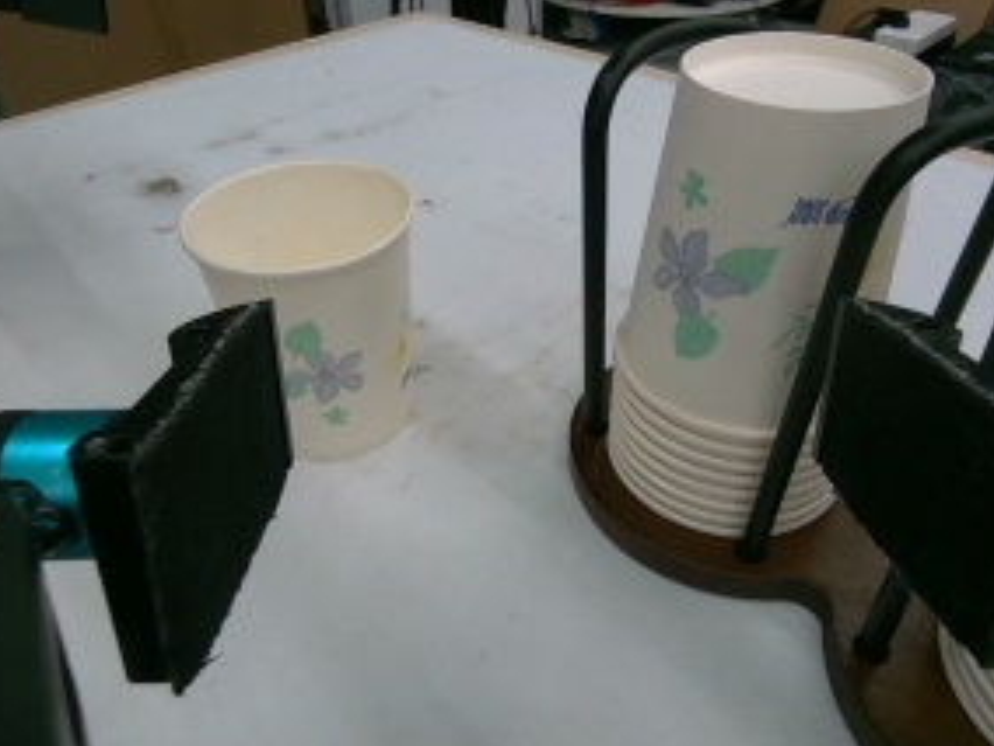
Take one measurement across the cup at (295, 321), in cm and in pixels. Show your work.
True span ≈ 9.8 cm
Edges: (295, 162), (295, 453)
Apparent span = 453 - 162 = 291 px
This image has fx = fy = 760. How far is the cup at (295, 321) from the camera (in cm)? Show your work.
Depth = focal length × true span / apparent span = 760 × 9.8 / 291 = 25.6 cm
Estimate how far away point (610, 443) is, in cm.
23.9
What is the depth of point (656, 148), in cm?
45.8
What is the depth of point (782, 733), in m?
0.183
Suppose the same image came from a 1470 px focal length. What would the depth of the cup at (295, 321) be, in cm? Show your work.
Depth = focal length × true span / apparent span = 1470 × 9.8 / 291 = 49.5 cm
